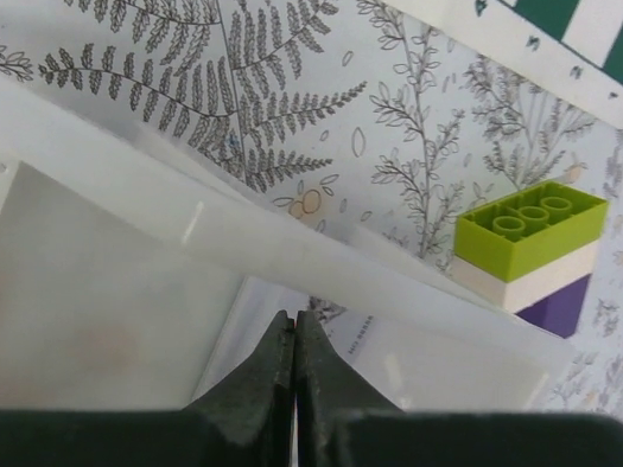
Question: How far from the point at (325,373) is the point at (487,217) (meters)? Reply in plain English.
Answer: The straight-line distance between the point at (487,217) and the point at (325,373) is 0.165 m.

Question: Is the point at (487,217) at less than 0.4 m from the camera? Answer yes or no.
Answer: Yes.

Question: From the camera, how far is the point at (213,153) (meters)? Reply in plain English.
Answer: In camera coordinates, the point at (213,153) has a depth of 0.155 m.

